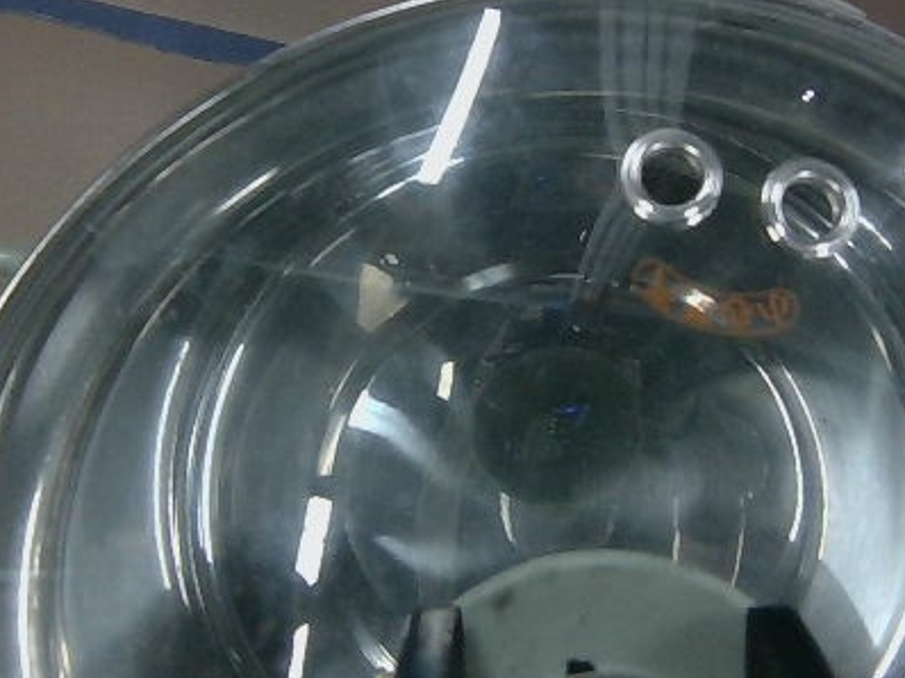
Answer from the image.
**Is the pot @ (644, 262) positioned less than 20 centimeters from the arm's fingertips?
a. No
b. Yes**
b

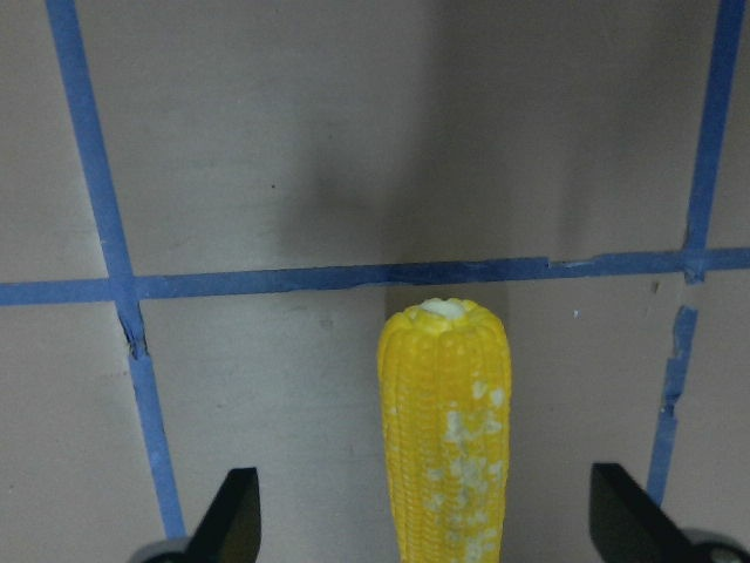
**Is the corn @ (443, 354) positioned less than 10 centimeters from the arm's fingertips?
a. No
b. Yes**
b

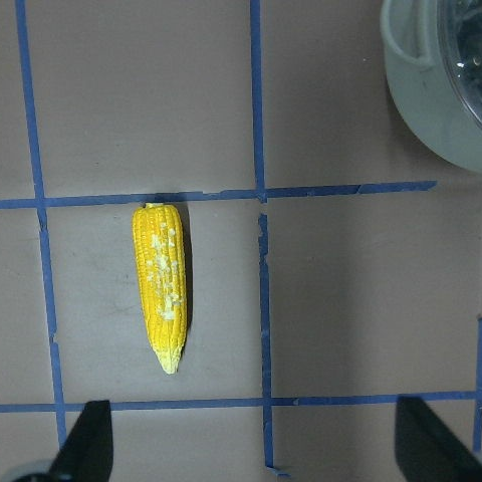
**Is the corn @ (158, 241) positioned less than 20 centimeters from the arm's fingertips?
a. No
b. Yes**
a

